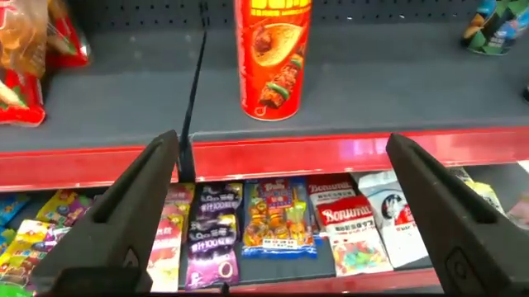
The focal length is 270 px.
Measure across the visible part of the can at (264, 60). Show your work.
Physical size: about 6.0 cm
Endpoints: (238, 60), (303, 60)
Size in the image = 303 - 238 = 65 px
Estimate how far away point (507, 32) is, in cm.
37.1
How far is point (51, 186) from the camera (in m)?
0.268
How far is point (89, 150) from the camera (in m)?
0.257
